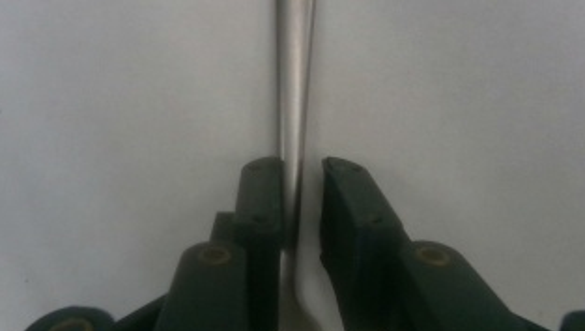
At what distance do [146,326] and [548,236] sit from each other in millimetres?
107

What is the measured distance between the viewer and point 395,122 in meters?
0.11

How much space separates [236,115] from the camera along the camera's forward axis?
4.46 inches

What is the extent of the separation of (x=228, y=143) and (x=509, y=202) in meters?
0.08

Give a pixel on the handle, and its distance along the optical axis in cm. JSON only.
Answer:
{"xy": [296, 79], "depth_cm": 10.7}

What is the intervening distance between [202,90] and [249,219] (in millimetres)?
54

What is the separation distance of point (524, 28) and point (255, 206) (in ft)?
0.30

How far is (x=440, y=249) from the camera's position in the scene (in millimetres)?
71

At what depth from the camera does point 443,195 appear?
11.5cm

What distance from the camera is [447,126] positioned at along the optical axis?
0.12m

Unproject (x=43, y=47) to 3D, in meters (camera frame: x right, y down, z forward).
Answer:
(-0.072, -0.034, 0.112)

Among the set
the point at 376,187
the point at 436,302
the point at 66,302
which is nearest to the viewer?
the point at 436,302

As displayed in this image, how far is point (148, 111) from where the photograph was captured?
0.11 m

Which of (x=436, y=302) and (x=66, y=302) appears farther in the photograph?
(x=66, y=302)

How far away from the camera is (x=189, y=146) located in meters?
0.11

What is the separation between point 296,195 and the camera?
9.4 cm

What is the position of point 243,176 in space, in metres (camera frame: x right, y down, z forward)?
(-0.011, 0.002, 0.089)
